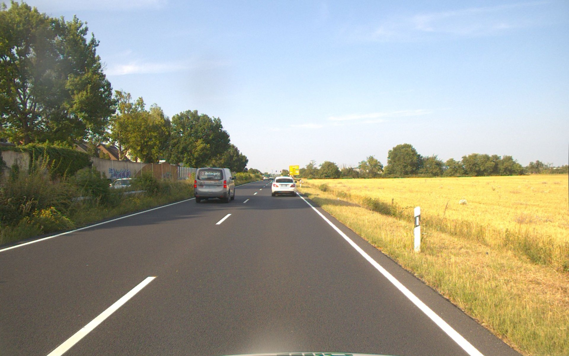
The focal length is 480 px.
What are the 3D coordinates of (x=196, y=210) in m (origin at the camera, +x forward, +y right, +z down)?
(20.40, -3.97, 1.44)

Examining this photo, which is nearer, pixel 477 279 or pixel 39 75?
pixel 477 279

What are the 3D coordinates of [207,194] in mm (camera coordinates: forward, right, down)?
(24848, -4230, 944)

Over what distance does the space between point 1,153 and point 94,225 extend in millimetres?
23776

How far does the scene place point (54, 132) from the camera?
49254 mm

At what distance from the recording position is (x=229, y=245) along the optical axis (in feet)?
33.8

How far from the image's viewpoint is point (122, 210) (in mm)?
18710

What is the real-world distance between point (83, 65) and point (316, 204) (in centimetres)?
3329

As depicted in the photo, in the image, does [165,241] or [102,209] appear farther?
[102,209]

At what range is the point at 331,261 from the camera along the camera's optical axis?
8505mm

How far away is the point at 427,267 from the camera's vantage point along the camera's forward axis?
25.3 ft

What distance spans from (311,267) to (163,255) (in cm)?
292

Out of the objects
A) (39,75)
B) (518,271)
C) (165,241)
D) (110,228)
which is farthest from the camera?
(39,75)

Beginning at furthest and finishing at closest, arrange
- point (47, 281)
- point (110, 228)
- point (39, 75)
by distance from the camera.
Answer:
point (39, 75) → point (110, 228) → point (47, 281)

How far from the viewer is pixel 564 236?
12.3m

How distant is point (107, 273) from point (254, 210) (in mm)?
13548

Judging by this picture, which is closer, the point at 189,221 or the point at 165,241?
the point at 165,241

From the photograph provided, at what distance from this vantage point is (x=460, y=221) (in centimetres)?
1848

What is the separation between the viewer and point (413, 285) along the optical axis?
6768 mm

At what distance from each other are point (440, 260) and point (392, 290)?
271 cm

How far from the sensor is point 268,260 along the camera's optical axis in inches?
339

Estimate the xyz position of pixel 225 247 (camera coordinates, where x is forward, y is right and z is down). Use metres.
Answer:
(10.18, -1.35, 1.47)

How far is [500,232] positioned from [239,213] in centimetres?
944
